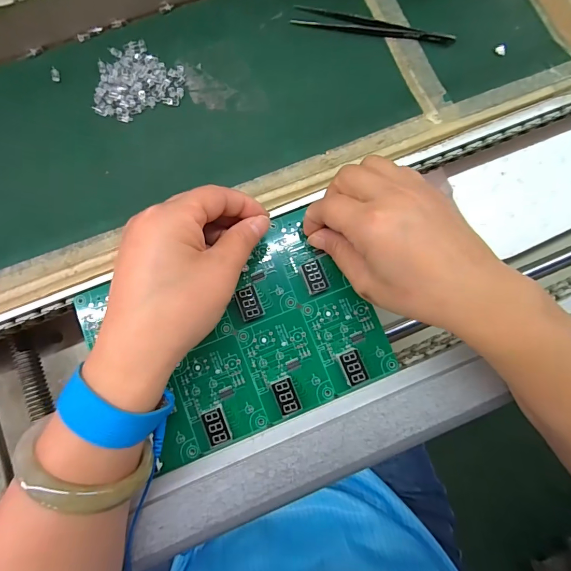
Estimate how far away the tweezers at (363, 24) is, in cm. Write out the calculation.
Opposite edges: (294, 19), (453, 43)
Physical size across the view ≈ 13.4 cm
Apparent size = √((453 − 294)² + (43 − 19)²) = 161 px
Focal length ≈ 370 px
Distance from the camera = focal length × physical size ÷ apparent size = 370 × 13.4 ÷ 161 = 30.8 cm
